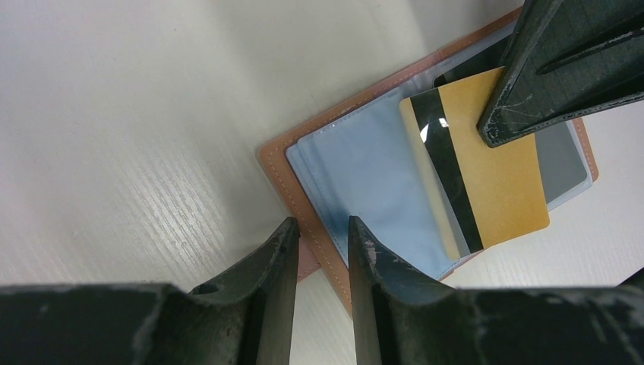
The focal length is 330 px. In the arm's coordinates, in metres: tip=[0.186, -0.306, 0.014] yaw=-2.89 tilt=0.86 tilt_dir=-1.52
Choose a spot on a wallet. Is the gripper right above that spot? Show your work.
Wallet: pixel (320, 254)
Going straight down, the gripper lands at: (322, 224)
Error right in the picture ≈ 0.000 m
Error up in the picture ≈ -0.015 m
Picture right, in the arm's axes = (cos(yaw), sin(yaw)) = (cos(-2.89), sin(-2.89)) = (-0.969, -0.249)
Picture up, in the arm's axes = (-sin(yaw), cos(yaw)) = (0.249, -0.969)
Move = error right × picture right + error up × picture up = 0.000 × (-0.969, -0.249) + (-0.015) × (0.249, -0.969) = (-0.004, 0.015) m
Goal = tip + move = (0.186, -0.306) + (-0.004, 0.015) = (0.182, -0.291) m
Length of the move = √((-0.004)² + 0.015²) = 0.016 m
Lined up (within 0.02 m)? 0.016 < 0.02, so yes
